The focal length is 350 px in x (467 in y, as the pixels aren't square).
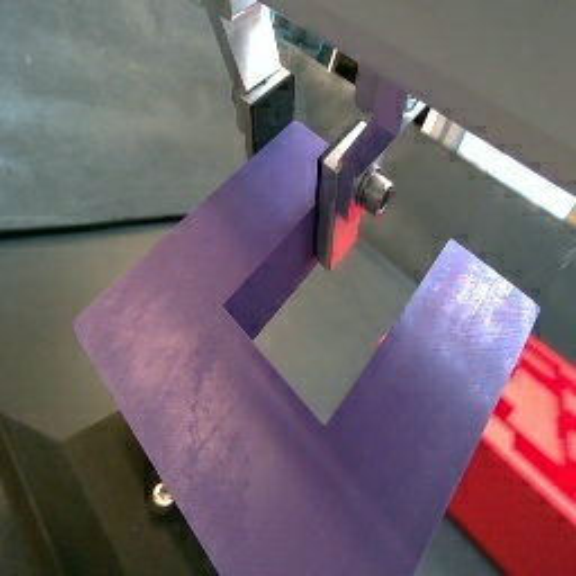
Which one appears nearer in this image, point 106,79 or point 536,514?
point 536,514

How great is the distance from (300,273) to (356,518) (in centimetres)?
9.4

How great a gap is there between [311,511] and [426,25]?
0.107 meters

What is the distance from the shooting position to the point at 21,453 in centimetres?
12.9

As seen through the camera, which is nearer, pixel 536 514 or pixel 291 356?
pixel 536 514

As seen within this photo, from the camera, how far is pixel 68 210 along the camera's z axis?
279 mm

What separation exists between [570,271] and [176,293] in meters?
0.491

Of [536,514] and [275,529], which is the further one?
[536,514]

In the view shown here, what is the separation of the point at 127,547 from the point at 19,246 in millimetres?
194

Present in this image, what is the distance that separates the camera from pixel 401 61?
0.279 feet

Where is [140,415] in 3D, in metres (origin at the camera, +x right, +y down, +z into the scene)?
(-0.051, 0.035, 0.126)

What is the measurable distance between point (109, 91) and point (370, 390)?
0.320 metres

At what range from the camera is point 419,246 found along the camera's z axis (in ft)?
1.694

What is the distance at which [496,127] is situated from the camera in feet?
0.250

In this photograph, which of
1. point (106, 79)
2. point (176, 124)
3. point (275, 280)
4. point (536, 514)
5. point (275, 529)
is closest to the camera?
point (275, 529)

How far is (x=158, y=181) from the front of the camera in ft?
1.149

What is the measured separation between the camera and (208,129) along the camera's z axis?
416 mm

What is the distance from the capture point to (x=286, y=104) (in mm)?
185

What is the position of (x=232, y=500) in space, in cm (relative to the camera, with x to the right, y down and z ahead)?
(-1.6, 5.2, 11.4)

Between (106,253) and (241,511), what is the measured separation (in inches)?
9.05

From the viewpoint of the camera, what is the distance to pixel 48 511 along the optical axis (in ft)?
0.396

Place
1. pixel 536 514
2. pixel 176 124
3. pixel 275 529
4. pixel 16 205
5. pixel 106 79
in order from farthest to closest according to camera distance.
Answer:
pixel 176 124 → pixel 106 79 → pixel 16 205 → pixel 536 514 → pixel 275 529

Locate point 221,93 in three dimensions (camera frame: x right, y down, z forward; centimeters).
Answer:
(-7.6, -18.5, 44.4)
